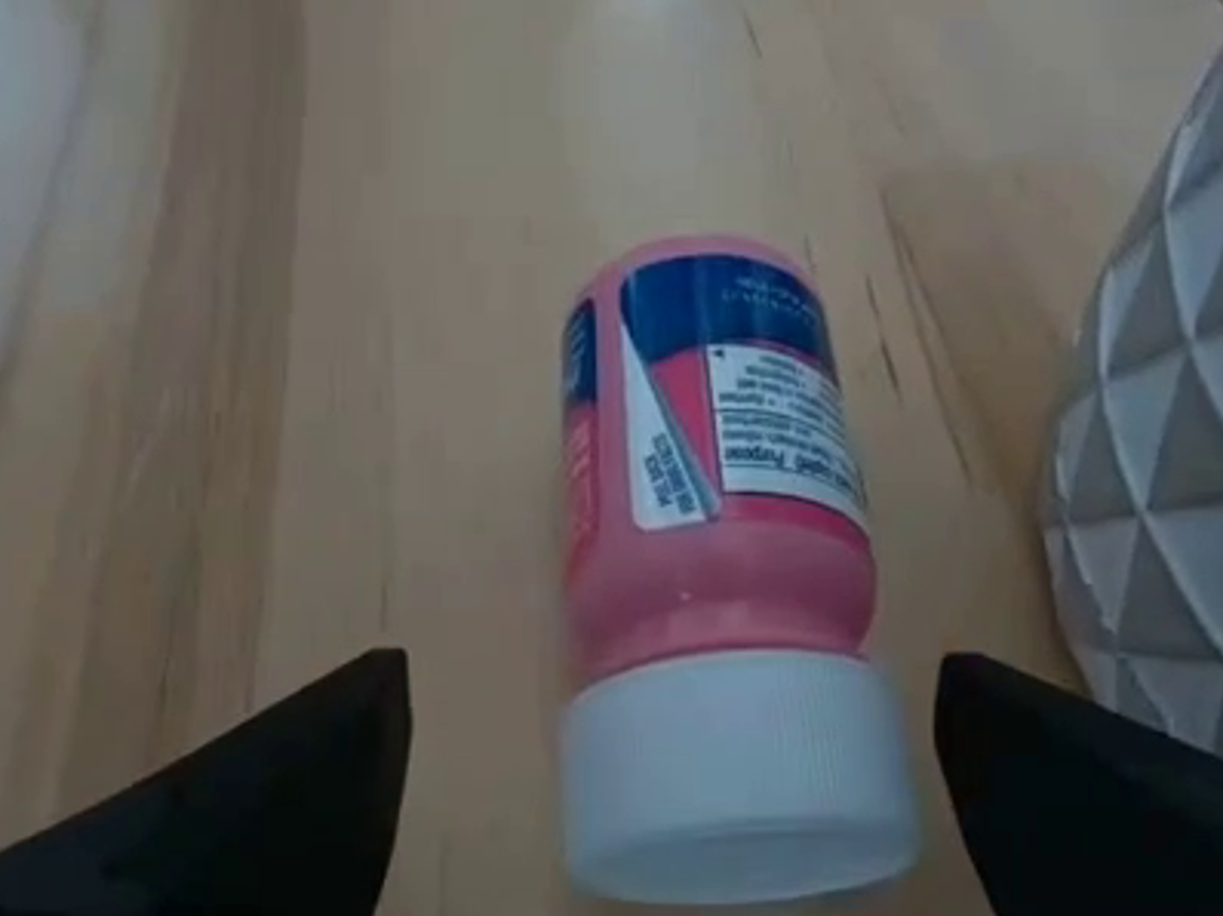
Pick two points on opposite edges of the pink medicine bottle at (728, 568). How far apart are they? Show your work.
Actual size ≈ 3.3 cm
Endpoints: (567, 583), (870, 556)
Size in pixels = √((870 - 567)² + (583 - 556)²) = 304 px
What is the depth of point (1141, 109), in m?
0.200
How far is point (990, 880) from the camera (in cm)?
9.6
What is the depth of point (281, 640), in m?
0.147
